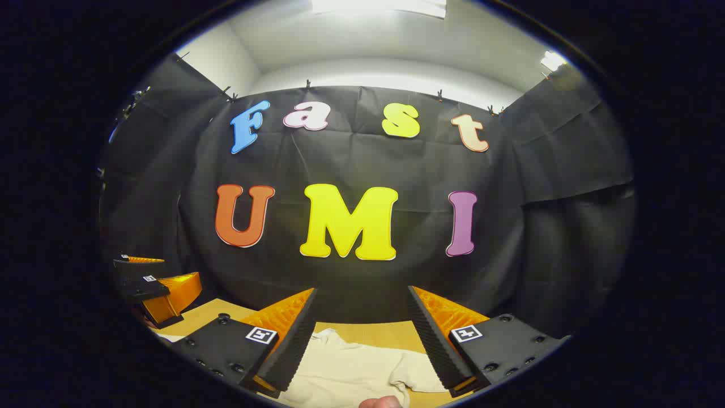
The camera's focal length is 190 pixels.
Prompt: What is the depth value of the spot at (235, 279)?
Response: 58.9 centimetres.

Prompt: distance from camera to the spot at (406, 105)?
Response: 83.7 centimetres.

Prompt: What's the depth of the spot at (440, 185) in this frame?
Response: 72.6 centimetres.

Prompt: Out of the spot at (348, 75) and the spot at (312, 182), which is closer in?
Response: The spot at (312, 182).

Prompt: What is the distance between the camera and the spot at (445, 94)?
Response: 88.5 centimetres.

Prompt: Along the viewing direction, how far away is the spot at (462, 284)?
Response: 65.4 centimetres.

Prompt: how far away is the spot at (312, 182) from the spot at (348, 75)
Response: 91.6 centimetres.

